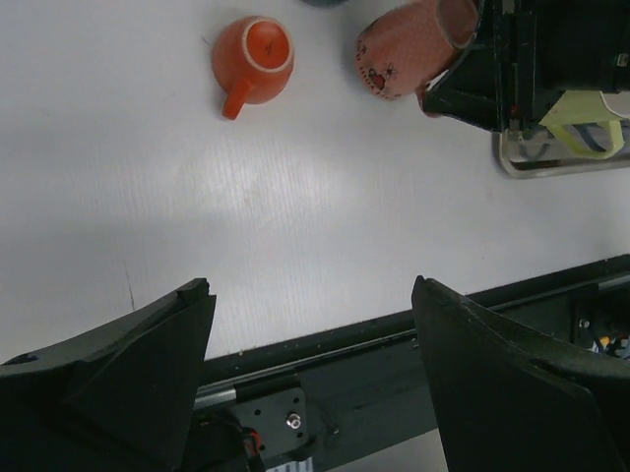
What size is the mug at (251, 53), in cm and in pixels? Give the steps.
Real size ≈ 6.3 cm
Edges: (243, 18), (263, 102)
Size in the image = √((263 - 243)² + (102 - 18)²) = 86 px
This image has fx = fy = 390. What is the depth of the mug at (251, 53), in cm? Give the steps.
Distance = focal length · real size / size in the image = 390 · 6.3 / 86 = 28.6 cm
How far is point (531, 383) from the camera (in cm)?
6.7
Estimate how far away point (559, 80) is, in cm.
23.2
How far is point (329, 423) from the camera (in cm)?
41.0
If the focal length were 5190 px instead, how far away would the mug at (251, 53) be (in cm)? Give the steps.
Distance = focal length · real size / size in the image = 5190 · 6.3 / 86 = 380.2 cm
